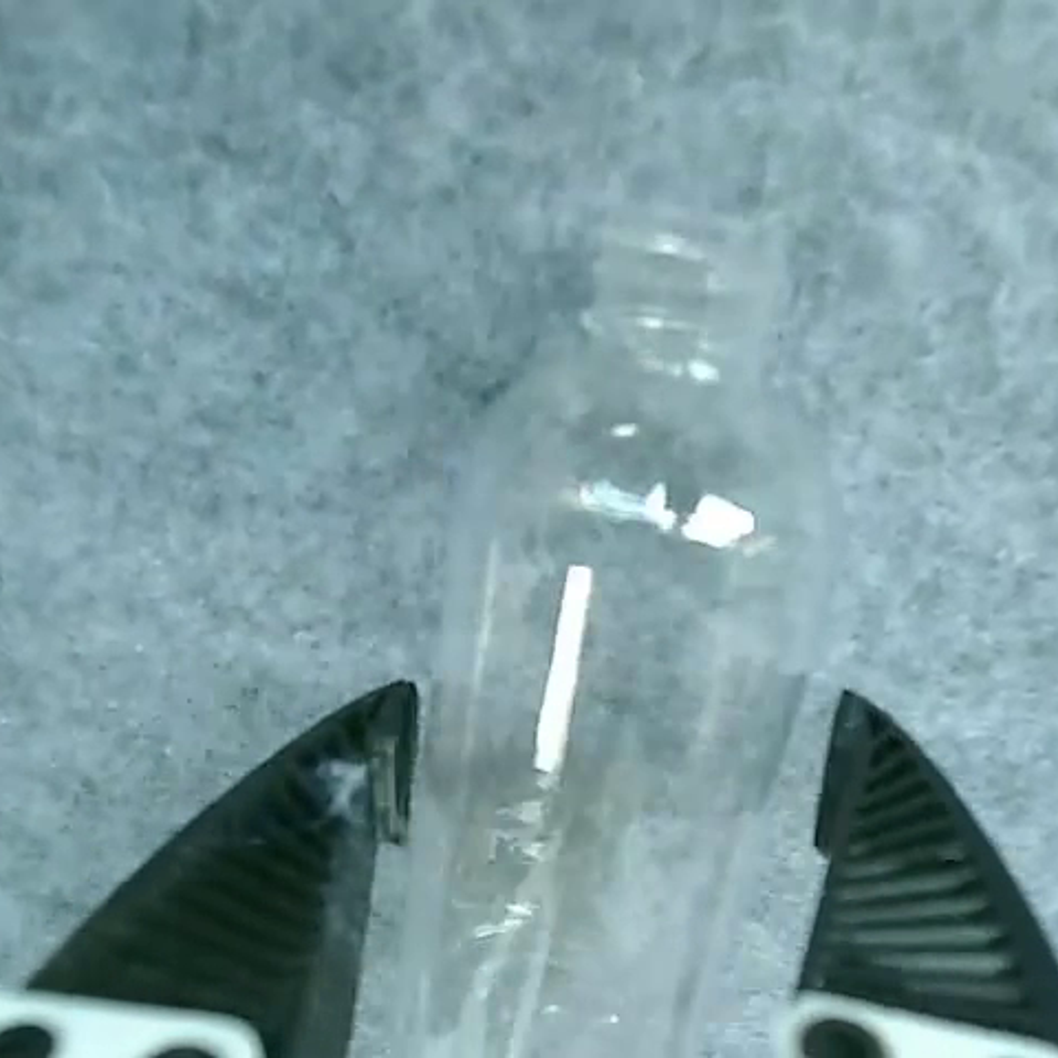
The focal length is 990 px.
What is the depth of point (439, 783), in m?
0.135
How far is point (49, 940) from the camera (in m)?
0.163
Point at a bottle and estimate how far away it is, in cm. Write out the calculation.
Location: (640, 549)
Edge pixels: (443, 618), (805, 672)
Span in the image = √((805 - 443)² + (672 - 618)²) = 366 px
Actual span ≈ 4.8 cm
Distance = focal length · actual span / span in the image = 990 · 4.8 / 366 = 13.0 cm
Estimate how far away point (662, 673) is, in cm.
12.6
